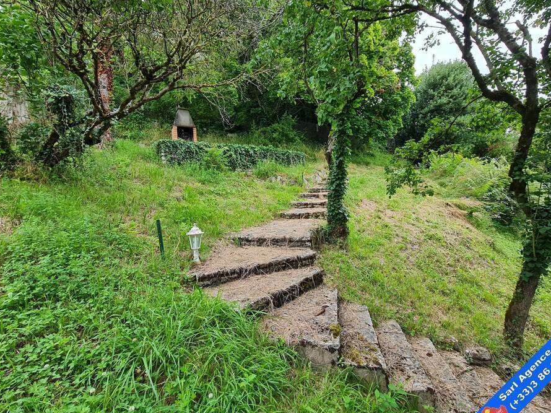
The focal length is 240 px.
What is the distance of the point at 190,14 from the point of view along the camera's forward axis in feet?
10.3

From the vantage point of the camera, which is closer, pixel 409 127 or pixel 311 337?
pixel 311 337

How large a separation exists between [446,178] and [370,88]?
10.0 m

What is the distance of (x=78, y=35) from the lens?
3.07 meters

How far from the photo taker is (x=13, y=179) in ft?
11.0

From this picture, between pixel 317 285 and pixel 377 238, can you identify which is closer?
pixel 317 285

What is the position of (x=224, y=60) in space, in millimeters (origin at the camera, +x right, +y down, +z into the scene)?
(-993, -2870, 4613)

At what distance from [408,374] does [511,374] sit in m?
1.73

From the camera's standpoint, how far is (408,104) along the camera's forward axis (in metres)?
11.7

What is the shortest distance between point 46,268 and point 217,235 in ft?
7.04

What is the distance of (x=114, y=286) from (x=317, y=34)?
3.51 m

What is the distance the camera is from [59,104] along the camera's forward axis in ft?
12.6

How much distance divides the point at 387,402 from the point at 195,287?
199cm

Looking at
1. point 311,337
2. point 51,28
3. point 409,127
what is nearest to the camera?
point 311,337

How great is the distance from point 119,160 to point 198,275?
4.20m

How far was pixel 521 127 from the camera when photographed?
2.94 meters

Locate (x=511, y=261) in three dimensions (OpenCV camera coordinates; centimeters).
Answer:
(555, 128, 565)

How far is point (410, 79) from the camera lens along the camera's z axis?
1005cm

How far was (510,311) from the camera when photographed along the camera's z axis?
3.10 metres

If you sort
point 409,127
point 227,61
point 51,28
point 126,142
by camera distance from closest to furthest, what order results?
1. point 51,28
2. point 227,61
3. point 126,142
4. point 409,127

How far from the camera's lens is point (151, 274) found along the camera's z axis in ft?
9.15

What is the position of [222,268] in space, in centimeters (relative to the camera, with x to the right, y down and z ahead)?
(-67, 78, 312)

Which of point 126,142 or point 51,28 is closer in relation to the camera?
point 51,28
